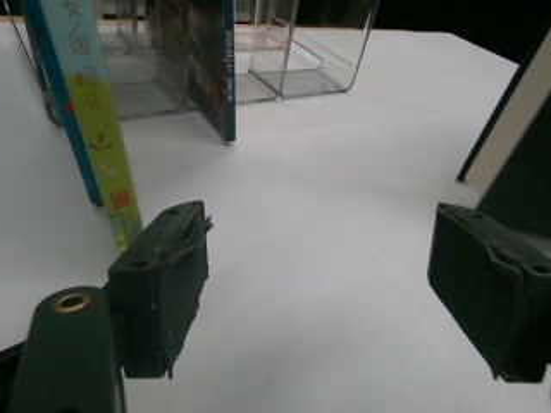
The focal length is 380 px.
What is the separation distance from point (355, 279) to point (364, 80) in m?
0.257

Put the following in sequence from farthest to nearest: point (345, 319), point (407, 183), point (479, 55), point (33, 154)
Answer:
point (479, 55) → point (407, 183) → point (33, 154) → point (345, 319)

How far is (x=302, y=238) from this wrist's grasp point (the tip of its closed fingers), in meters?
0.073

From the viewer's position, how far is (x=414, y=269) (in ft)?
0.599

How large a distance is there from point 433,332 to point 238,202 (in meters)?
0.110

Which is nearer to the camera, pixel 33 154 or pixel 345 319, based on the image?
pixel 345 319

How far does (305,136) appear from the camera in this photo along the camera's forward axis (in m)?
0.261

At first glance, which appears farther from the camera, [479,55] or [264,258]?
[479,55]

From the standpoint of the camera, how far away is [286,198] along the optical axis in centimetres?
20.6

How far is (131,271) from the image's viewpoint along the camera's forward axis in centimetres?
6.5

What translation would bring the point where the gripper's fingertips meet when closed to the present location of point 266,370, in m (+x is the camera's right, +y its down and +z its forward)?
(-0.015, 0.051, 0.019)

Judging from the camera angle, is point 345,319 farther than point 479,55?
No

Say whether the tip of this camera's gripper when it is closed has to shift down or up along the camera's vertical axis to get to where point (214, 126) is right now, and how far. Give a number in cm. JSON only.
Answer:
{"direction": "up", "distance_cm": 6.0}

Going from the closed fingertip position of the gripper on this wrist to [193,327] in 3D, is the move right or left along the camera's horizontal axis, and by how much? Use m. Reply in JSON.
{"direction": "left", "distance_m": 0.042}

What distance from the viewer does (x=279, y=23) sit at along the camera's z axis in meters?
0.268

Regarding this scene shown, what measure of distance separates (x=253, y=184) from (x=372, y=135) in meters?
0.120

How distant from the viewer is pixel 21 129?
8.29 inches

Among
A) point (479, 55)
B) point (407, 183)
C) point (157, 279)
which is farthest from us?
point (479, 55)

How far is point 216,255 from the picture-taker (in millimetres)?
168

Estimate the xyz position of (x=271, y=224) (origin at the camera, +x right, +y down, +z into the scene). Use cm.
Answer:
(-0.2, 0.9, 18.9)

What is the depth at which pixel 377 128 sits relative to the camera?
0.293 metres

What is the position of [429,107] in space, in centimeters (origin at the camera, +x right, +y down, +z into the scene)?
(14.4, -9.2, 34.5)

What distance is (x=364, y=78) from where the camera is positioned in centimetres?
37.0

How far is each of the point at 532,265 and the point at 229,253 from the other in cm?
12.4

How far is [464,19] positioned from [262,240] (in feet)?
5.024

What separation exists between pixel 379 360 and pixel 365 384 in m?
0.012

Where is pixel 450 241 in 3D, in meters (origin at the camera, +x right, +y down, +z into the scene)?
(0.043, 0.009, 0.090)
